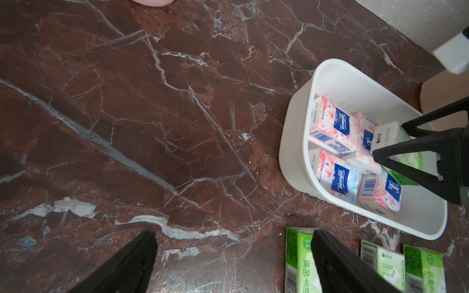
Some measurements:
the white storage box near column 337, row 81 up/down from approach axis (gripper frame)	up 5.9 centimeters
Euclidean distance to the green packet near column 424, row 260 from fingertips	34.2 centimeters
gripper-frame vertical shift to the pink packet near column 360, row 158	down 3.2 centimeters
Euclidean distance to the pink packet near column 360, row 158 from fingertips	22.9 centimeters
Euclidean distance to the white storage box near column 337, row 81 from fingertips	23.9 centimeters
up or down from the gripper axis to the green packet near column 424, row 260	down
